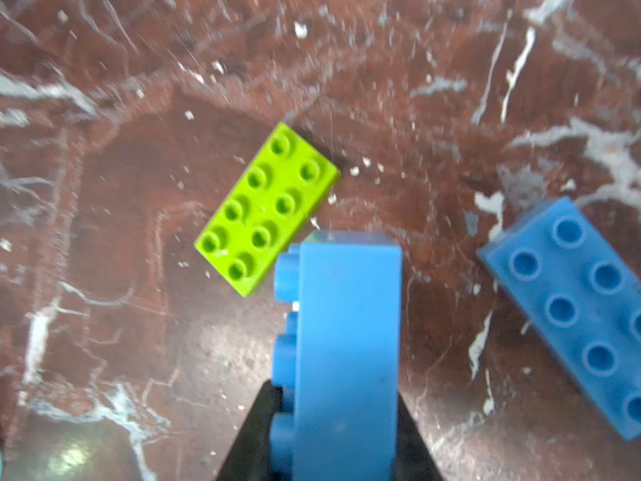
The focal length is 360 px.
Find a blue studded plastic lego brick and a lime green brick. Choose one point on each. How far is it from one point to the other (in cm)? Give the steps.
Blue studded plastic lego brick: pixel (346, 323), depth ≈ 6.8 cm
Lime green brick: pixel (266, 207), depth ≈ 15.1 cm
Gap in the image plane ≈ 3.3 cm
Depth gap = 15.1 − 6.8 = 8.3 cm
Total distance = √(gap in the image plane² + depth gap²) = √(3.3² + 8.3²) = 8.9 cm
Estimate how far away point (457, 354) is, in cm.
13.8
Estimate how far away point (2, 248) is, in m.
0.20
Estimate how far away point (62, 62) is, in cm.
19.5
